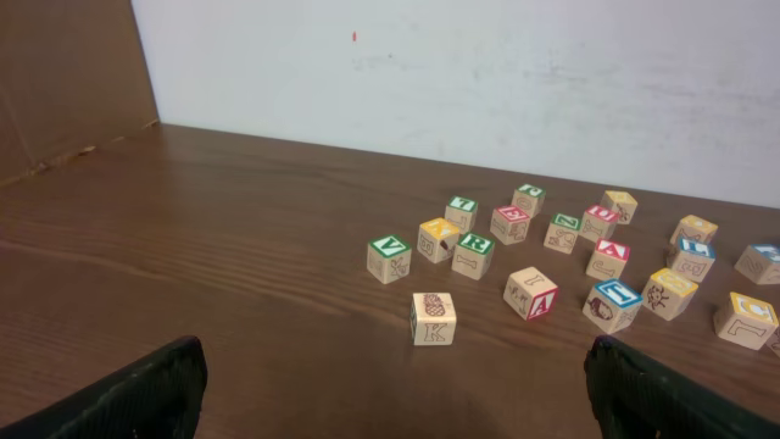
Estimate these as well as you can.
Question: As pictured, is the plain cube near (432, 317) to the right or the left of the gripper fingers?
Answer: right

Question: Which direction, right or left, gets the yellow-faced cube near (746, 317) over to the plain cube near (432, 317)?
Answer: left

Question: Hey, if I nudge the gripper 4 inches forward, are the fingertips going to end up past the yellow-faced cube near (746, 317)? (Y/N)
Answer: N

